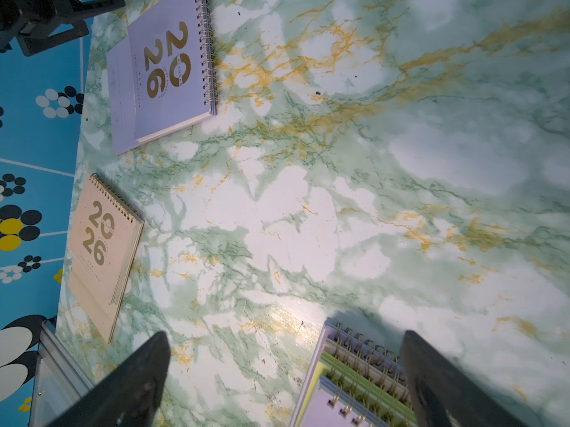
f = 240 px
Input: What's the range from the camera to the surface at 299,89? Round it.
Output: Approx. 0.23 metres.
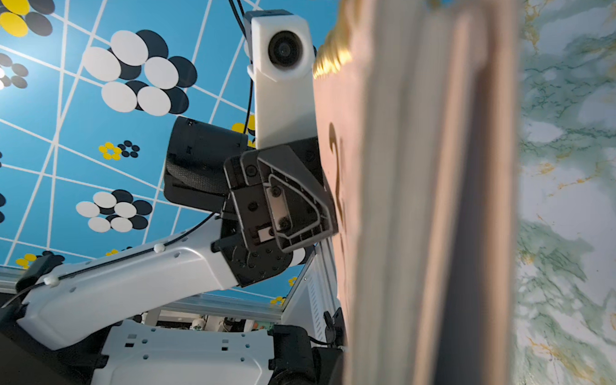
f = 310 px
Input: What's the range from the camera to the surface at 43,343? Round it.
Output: Approx. 0.33 metres.
